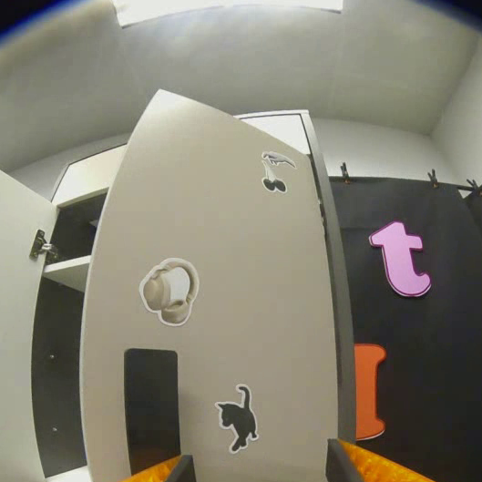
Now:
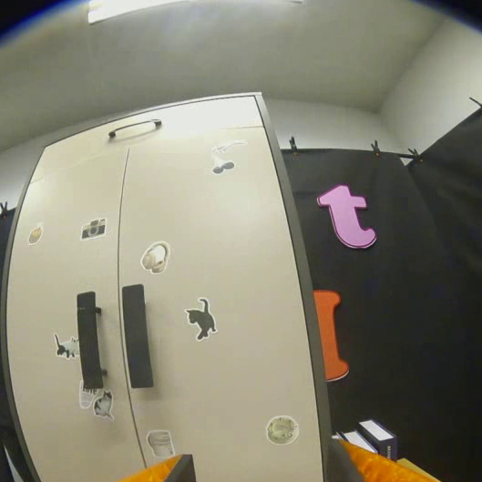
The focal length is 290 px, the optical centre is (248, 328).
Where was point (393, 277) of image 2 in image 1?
[445, 330]
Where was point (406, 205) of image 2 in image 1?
[464, 247]
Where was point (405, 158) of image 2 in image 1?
[463, 191]
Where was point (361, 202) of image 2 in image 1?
[417, 243]
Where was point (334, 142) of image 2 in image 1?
[388, 170]
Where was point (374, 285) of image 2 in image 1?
[425, 339]
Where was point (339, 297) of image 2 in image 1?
[384, 352]
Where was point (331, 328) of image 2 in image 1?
[371, 385]
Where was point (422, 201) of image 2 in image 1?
[480, 243]
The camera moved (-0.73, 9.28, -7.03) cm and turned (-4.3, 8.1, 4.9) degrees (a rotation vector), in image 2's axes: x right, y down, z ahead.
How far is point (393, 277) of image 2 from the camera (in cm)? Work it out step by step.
In image 1: (445, 330)
Lens distortion: too large to triangulate
Depth ≈ 82.5 cm
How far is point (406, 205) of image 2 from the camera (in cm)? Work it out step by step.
In image 1: (464, 247)
Lens distortion: too large to triangulate
Depth ≈ 84.5 cm
